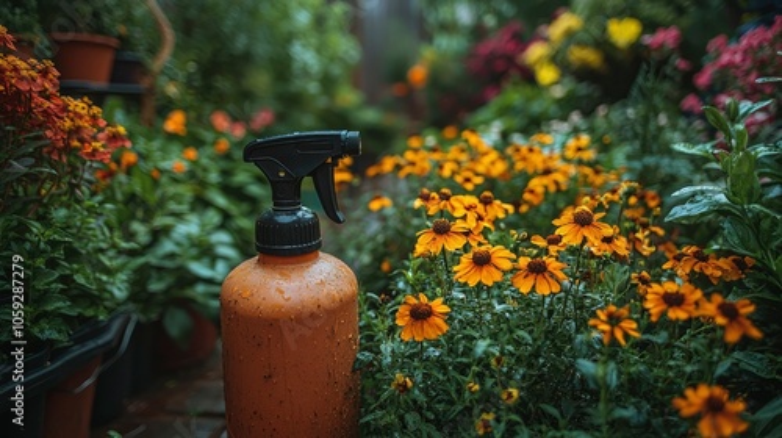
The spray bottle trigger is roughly 0.7 inches across.
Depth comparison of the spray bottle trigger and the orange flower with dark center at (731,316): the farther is the spray bottle trigger.
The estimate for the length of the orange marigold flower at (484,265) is 2.1 inches.
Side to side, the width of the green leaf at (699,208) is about 0.9 inches.
